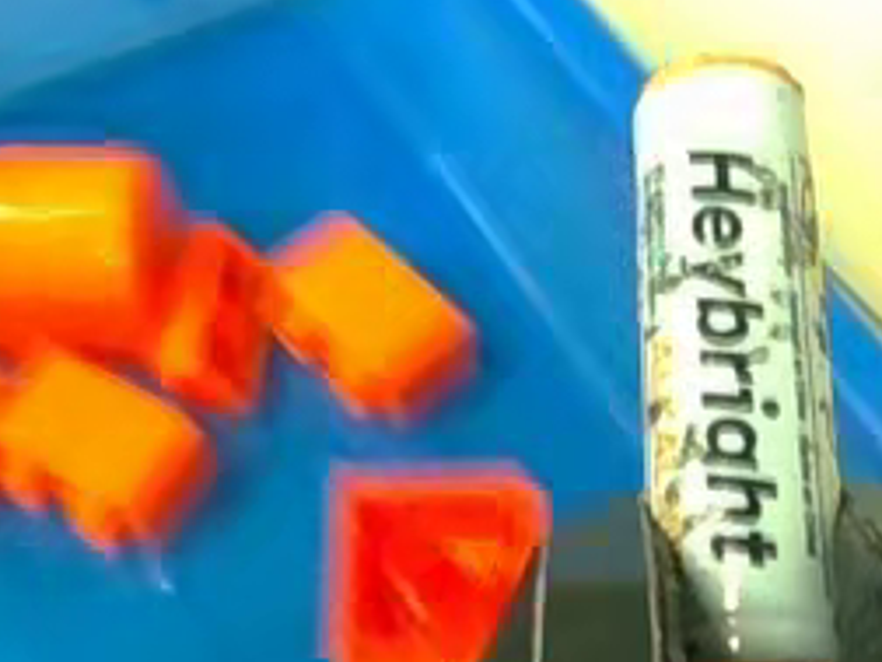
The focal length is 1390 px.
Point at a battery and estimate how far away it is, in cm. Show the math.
Pixel: (729, 355)
Edge pixels: (641, 371), (826, 364)
Apparent span = √((826 - 641)² + (371 - 364)²) = 185 px
Real span ≈ 1.4 cm
Depth = focal length × real span / apparent span = 1390 × 1.4 / 185 = 10.5 cm
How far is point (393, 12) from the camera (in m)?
0.267
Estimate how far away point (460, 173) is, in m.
0.264
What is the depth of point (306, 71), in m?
0.279
